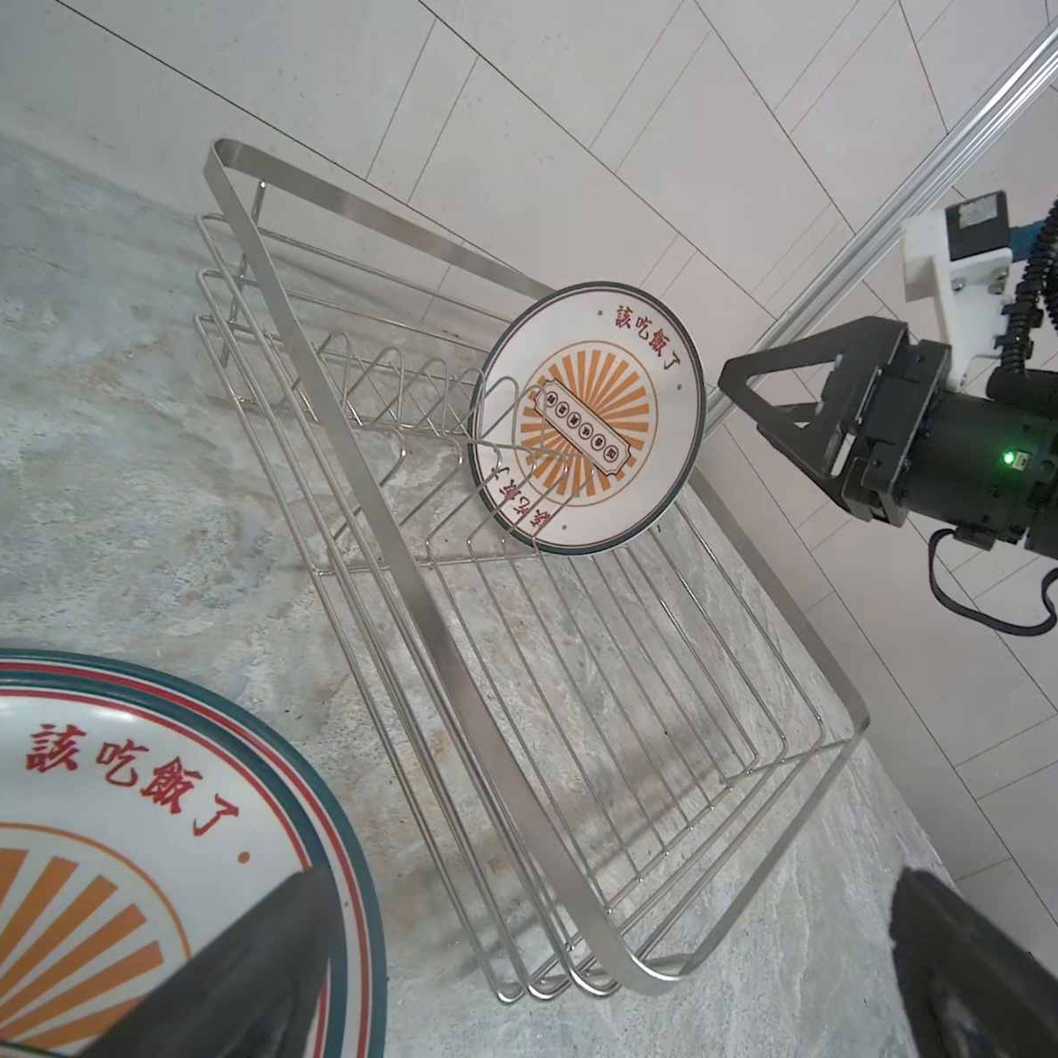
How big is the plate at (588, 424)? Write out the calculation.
Real size ≈ 17.8 cm
Edges: (574, 554), (604, 282)
Size in pixels = √((604 - 574)² + (554 - 282)²) = 274 px
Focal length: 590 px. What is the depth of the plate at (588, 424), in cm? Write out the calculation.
Distance = focal length · real size / size in pixels = 590 · 17.8 / 274 = 38.3 cm
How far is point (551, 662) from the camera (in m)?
0.397
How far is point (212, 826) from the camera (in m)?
0.198
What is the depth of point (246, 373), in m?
0.350
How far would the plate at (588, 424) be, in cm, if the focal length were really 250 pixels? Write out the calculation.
Distance = focal length · real size / size in pixels = 250 · 17.8 / 274 = 16.2 cm
